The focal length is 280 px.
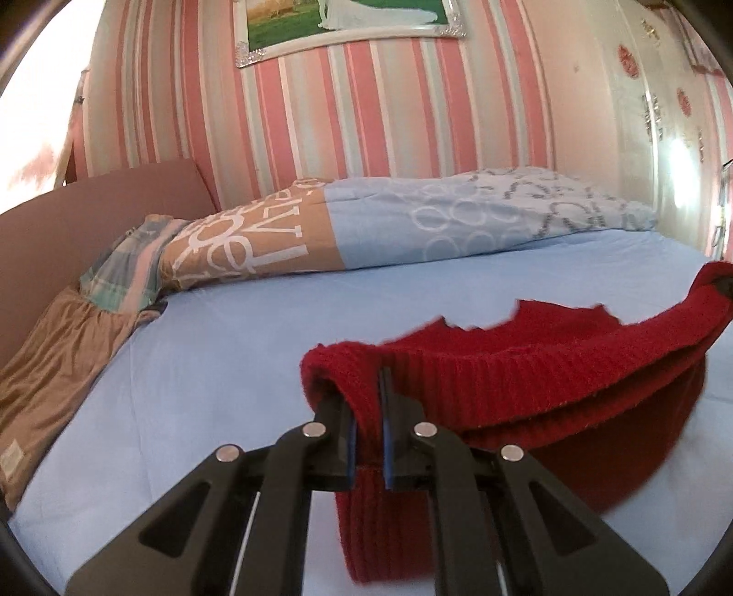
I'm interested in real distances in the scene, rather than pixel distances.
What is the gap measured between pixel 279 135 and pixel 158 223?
0.846m

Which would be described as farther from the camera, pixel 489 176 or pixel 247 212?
pixel 489 176

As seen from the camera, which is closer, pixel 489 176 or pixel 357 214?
pixel 357 214

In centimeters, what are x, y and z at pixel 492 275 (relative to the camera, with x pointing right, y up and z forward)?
(26.2, 5.5, 55.0)

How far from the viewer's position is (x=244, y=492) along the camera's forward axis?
5.8 cm

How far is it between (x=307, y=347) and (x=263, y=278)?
382 mm

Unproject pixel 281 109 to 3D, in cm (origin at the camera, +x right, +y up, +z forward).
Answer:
(-47.4, 107.3, 126.2)

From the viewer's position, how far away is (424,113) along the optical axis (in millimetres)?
1291

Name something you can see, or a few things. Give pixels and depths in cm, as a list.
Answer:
- red knitted sweater (526,366): 12.5 cm
- pale blue sheet (228,344): 45.6 cm
- rolled quilt (412,220): 63.8 cm

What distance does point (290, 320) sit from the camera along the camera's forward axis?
508 millimetres

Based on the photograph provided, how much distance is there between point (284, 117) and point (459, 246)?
4.254 ft

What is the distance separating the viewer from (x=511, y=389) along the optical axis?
0.120 meters

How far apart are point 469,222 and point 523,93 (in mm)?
1407

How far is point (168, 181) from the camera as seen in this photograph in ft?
3.617

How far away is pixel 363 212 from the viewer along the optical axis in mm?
660

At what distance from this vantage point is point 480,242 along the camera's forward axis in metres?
0.633

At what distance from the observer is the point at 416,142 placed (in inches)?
54.07

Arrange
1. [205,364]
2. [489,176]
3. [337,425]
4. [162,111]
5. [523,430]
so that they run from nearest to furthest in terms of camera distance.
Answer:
[337,425] < [523,430] < [205,364] < [489,176] < [162,111]
